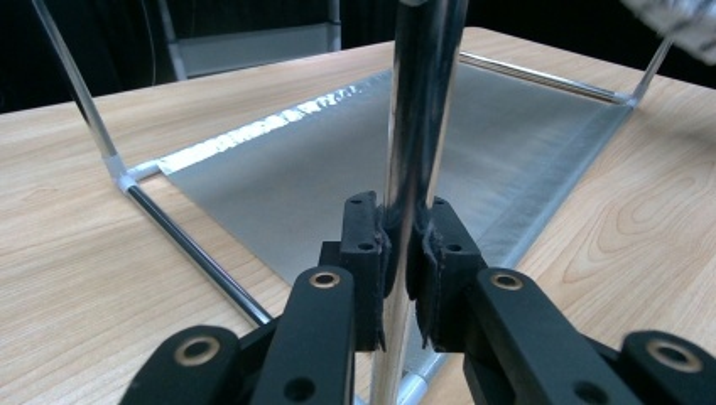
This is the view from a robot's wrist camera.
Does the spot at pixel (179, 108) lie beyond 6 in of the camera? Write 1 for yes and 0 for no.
1

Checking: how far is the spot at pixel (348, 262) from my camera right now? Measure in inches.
3.1

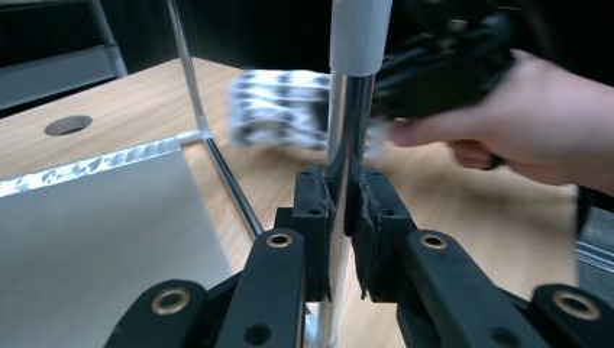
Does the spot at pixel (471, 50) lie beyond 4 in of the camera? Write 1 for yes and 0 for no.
1

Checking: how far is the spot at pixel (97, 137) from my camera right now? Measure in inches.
14.1

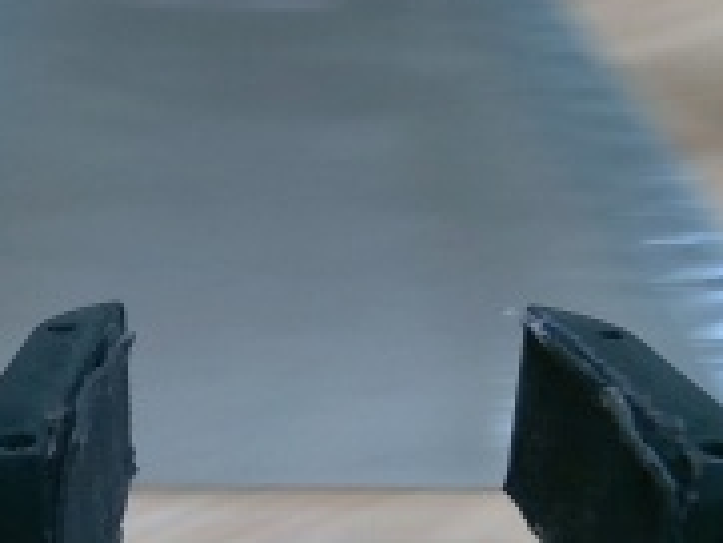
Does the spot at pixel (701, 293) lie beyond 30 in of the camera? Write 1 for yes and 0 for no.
0

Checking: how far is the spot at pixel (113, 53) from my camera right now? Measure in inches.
13.1

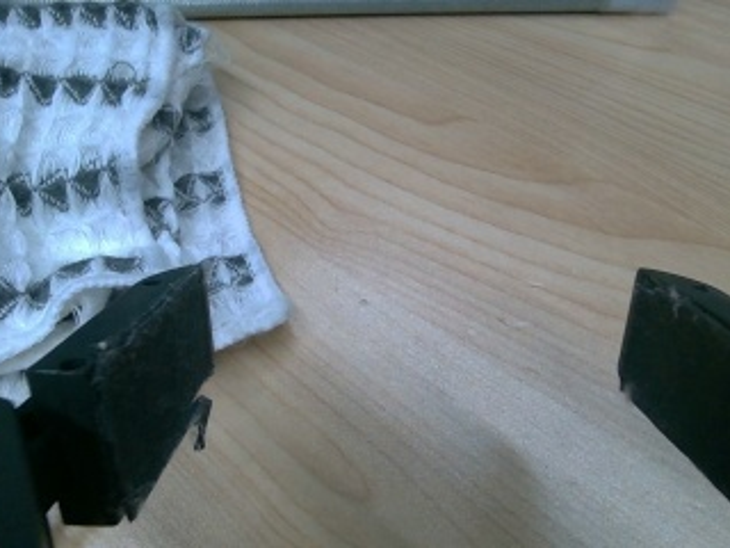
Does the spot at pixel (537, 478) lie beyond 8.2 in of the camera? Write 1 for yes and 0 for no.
0

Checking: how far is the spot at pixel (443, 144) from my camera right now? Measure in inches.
7.2

